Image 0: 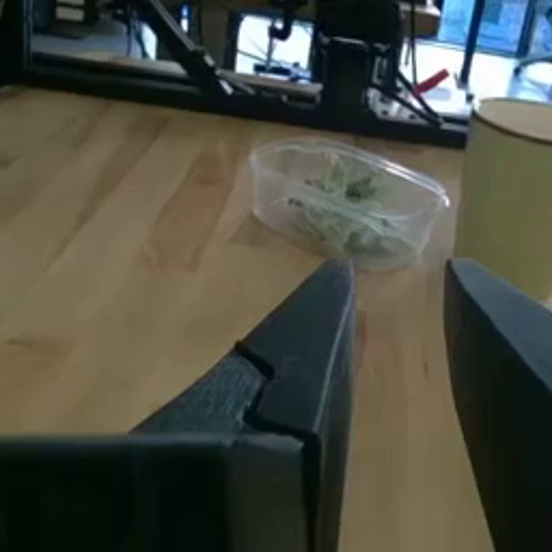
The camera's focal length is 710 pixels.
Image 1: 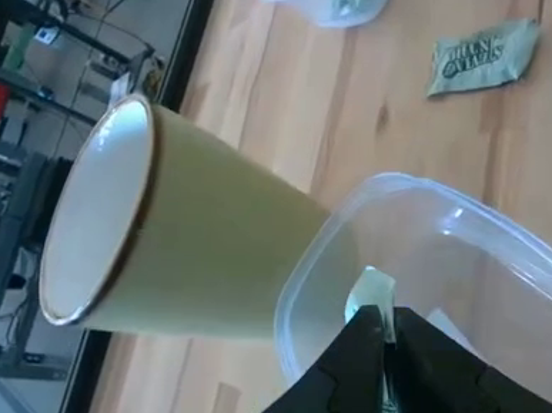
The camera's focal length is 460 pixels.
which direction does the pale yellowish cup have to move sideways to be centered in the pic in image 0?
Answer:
left
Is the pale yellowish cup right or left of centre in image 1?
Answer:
left
